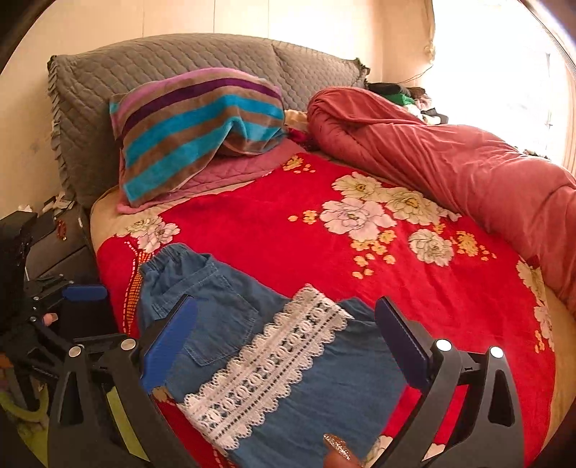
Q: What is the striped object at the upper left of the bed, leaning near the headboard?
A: It is a pillow.
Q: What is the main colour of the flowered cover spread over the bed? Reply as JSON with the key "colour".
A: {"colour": "red"}
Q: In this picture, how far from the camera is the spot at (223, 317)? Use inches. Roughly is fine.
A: Looks like 10 inches.
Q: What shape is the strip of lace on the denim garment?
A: It is a long, narrow band with scalloped edges.
